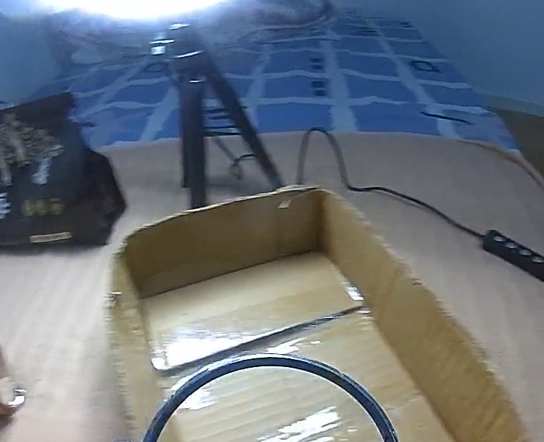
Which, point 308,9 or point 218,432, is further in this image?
point 308,9

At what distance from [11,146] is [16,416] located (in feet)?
0.826

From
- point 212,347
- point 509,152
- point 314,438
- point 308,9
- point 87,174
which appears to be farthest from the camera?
point 308,9

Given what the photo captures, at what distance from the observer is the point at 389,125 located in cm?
61.6

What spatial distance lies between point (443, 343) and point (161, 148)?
17.45 inches

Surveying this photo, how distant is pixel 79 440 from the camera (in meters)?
0.241

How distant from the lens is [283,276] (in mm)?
349

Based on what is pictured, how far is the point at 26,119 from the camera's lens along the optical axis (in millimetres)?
358

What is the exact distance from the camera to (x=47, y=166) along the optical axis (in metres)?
0.377

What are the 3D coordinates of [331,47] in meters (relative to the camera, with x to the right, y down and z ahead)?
(0.138, -0.419, 0.999)

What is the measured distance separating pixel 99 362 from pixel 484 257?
33.3cm

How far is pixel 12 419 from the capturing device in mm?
255

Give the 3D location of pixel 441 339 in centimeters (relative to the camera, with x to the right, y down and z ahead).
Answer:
(10.0, 6.5, 23.8)

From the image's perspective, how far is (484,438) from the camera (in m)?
0.200

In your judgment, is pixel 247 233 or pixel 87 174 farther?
pixel 87 174

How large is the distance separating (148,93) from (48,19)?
509 mm

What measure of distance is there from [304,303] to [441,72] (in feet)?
2.498

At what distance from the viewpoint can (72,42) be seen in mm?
1041

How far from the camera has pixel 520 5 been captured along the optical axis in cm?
132.3

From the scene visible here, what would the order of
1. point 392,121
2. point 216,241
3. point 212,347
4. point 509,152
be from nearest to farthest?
point 212,347
point 216,241
point 509,152
point 392,121

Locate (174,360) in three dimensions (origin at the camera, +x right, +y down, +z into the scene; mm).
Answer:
(-66, 92, 283)

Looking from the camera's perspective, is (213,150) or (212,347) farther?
(213,150)

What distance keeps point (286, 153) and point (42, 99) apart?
0.926 feet
